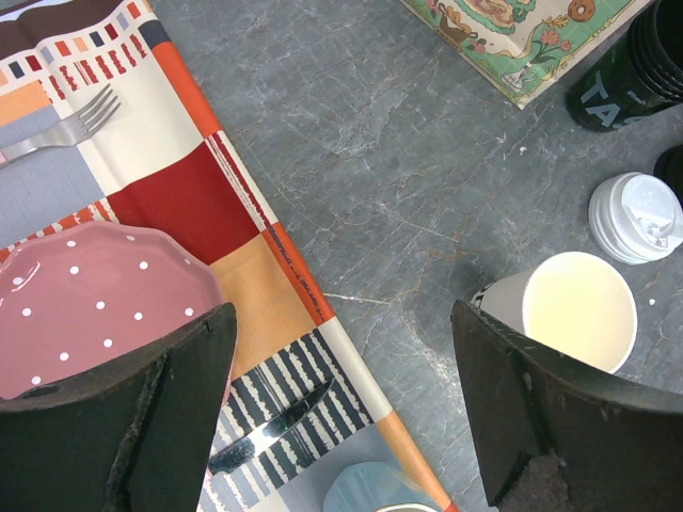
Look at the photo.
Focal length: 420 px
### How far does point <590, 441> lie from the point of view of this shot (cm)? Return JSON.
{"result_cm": 6.5}

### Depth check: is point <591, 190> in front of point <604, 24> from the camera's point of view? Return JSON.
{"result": false}

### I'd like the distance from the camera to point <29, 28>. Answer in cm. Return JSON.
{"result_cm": 35.1}

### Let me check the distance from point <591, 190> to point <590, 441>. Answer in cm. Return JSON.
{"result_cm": 43.4}

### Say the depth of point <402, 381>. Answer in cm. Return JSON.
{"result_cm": 36.6}

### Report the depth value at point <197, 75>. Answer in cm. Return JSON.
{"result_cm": 37.4}

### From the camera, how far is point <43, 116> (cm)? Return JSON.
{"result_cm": 34.4}

